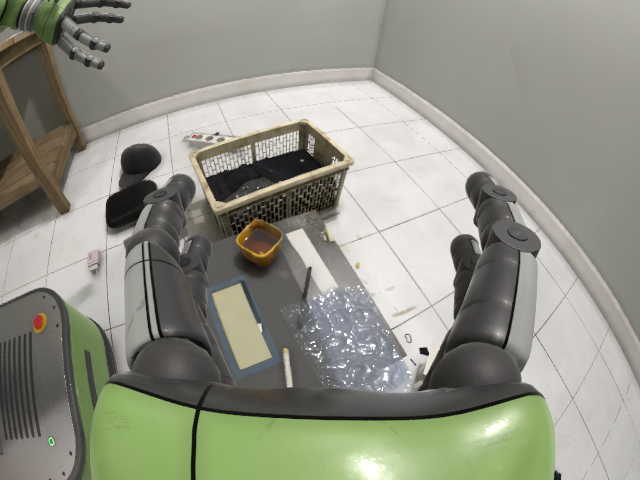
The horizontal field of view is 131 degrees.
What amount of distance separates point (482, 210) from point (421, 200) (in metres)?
1.00

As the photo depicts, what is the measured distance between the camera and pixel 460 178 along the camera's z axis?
115.3cm

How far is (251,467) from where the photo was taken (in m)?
0.02

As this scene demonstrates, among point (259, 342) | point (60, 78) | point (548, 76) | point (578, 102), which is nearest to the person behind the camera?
point (259, 342)

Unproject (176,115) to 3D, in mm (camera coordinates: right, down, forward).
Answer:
(-797, -692, 1304)

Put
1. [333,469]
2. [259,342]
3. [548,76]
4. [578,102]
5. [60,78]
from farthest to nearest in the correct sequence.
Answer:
[60,78]
[548,76]
[578,102]
[259,342]
[333,469]

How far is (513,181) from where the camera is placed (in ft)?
3.58

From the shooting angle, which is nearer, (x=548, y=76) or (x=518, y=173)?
(x=548, y=76)

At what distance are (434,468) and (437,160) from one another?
1373 millimetres

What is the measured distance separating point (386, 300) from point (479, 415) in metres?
0.77

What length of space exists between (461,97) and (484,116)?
0.558ft

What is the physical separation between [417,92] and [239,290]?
1.53 m

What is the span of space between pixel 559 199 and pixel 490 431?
136.1cm

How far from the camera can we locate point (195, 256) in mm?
128

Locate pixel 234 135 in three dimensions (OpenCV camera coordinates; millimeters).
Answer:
(-397, -485, 1193)

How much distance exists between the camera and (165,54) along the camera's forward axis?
105.9 centimetres

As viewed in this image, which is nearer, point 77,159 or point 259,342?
point 259,342

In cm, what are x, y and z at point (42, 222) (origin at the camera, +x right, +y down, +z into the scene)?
(-123.4, -7.8, 80.2)

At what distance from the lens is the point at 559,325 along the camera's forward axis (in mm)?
732

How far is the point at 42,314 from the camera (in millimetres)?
375

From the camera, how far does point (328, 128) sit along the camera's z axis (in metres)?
1.28

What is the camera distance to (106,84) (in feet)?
3.25
